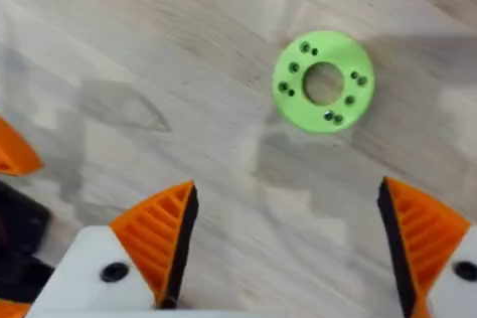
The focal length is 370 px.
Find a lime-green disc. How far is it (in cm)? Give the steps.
Position in the image: (324, 46)
Edge pixels: (273, 82), (374, 82)
Size in pixels = 374 - 273 = 101 px
Physical size ≈ 8.9 cm
Distance from the camera = focal length · physical size / size in pixels = 370 · 8.9 / 101 = 32.6 cm
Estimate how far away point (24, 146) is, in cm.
22.8
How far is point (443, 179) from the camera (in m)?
0.348
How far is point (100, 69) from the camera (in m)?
0.375
